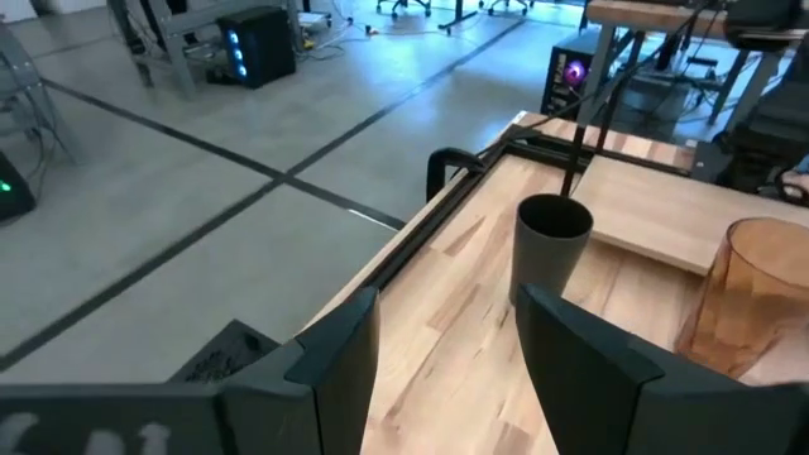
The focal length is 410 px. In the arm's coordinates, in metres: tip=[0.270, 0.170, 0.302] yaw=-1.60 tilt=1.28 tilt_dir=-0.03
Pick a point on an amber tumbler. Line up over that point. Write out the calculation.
Amber tumbler: pixel (751, 310)
Going straight down, the gripper lands: below the picture
Gap right in the picture ≈ 0.281 m
Gap up in the picture ≈ 0.163 m
Picture right, in the arm's axes = (cos(yaw), sin(yaw)) = (cos(-1.60), sin(-1.60)) = (-0.029, -1.000)
Picture up, in the arm's axes = (-sin(yaw), cos(yaw)) = (1.000, -0.029)
Move = gap right * picture right + gap up * picture up = 0.281 * (-0.029, -1.000) + 0.163 * (1.000, -0.029) = (0.155, -0.286) m
New position = tip + move = (0.270, 0.170) + (0.155, -0.286) = (0.425, -0.116) m
Length of the move = sqrt(0.155^2 + (-0.286)^2) = 0.325 m
Lined up before the move (within 0.02 m)? 0.325 >= 0.02, so no
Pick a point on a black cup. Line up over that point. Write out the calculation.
Black cup: pixel (554, 220)
Going straight down, the gripper lands: below the picture
Gap right in the picture ≈ 0.152 m
Gap up in the picture ≈ 0.306 m
Picture right, in the arm's axes = (cos(yaw), sin(yaw)) = (cos(-1.60), sin(-1.60)) = (-0.029, -1.000)
Picture up, in the arm's axes = (-sin(yaw), cos(yaw)) = (1.000, -0.029)
Move = gap right * picture right + gap up * picture up = 0.152 * (-0.029, -1.000) + 0.306 * (1.000, -0.029) = (0.302, -0.161) m
New position = tip + move = (0.270, 0.170) + (0.302, -0.161) = (0.572, 0.009) m
Length of the move = sqrt(0.302^2 + (-0.161)^2) = 0.342 m
Lined up before the move (within 0.02 m)? 0.342 >= 0.02, so no
